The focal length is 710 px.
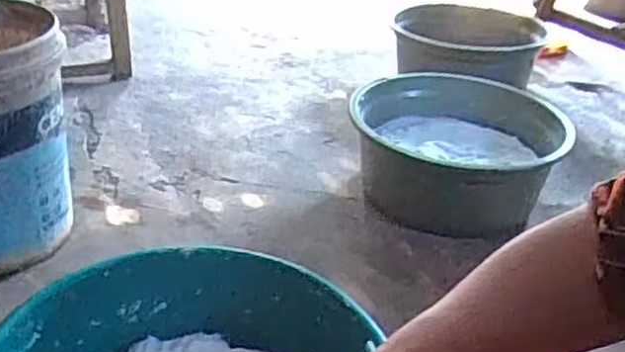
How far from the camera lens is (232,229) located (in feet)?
4.26

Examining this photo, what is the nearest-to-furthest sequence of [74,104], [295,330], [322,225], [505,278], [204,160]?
[505,278]
[295,330]
[322,225]
[204,160]
[74,104]

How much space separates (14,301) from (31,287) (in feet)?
0.12

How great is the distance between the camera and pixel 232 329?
3.088 ft

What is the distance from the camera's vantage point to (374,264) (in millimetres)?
1215

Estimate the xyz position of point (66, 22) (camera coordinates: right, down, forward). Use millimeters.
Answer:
(-743, -464, 2124)

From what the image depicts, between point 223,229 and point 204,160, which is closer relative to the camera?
point 223,229

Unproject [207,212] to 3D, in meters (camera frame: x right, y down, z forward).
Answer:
(-0.198, 0.068, 1.343)

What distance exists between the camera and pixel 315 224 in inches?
52.52

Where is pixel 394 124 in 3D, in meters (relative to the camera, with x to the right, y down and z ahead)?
(0.166, -0.106, 1.458)

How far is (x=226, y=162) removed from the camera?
5.011ft

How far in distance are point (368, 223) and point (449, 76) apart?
0.42 m

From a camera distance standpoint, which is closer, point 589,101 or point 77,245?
point 77,245

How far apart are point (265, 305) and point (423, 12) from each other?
1.10 meters

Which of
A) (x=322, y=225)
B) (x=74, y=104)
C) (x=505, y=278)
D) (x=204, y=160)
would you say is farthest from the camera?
(x=74, y=104)

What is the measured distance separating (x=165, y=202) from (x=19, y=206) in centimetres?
32.0

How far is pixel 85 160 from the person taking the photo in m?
1.47

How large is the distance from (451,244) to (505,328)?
873mm

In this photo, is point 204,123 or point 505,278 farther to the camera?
point 204,123

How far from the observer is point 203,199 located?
1380 mm

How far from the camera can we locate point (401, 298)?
117.5 centimetres

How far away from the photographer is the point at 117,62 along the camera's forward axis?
72.09 inches

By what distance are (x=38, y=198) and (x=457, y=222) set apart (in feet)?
2.44
